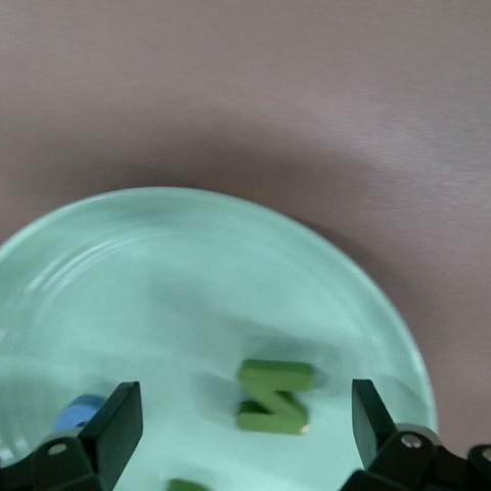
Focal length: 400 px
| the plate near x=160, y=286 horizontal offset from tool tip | left by 1.4 inches |
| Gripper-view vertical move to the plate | up |
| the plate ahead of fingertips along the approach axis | 0.3 inches |
